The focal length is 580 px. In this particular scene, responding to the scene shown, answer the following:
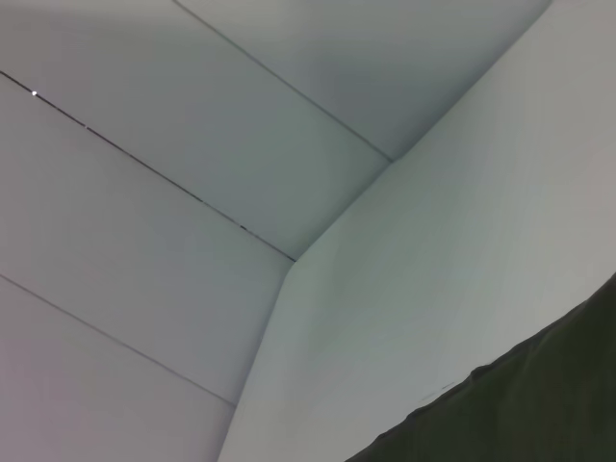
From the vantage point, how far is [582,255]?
1.519ft

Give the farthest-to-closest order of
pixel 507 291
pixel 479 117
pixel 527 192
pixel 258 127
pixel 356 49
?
pixel 258 127, pixel 356 49, pixel 479 117, pixel 527 192, pixel 507 291

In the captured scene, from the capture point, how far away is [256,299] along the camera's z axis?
1244mm

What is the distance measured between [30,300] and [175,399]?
0.300 m

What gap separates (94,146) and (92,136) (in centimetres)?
2.3

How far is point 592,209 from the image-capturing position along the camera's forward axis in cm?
48.6

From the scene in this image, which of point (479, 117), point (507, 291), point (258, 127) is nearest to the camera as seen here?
point (507, 291)

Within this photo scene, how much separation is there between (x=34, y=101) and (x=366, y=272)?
30.81 inches

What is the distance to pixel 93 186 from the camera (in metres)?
1.164

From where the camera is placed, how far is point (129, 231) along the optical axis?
1159mm

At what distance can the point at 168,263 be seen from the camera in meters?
1.172

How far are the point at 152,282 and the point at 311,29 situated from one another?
55.6cm

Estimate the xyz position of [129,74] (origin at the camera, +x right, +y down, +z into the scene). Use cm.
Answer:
(-34.5, -29.8, 110.1)

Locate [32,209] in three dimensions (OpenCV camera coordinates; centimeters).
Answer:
(-51.6, -4.5, 107.9)

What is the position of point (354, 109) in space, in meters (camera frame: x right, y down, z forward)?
(0.074, -0.225, 1.054)

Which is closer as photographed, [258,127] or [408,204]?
[408,204]

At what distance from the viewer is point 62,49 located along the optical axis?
3.593 feet

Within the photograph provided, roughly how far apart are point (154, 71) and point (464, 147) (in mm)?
596

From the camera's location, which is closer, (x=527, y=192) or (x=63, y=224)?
(x=527, y=192)

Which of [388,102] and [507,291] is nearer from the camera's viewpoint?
[507,291]

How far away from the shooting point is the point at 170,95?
1.114m

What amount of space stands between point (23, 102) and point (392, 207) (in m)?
0.761

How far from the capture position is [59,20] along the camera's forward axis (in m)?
1.058
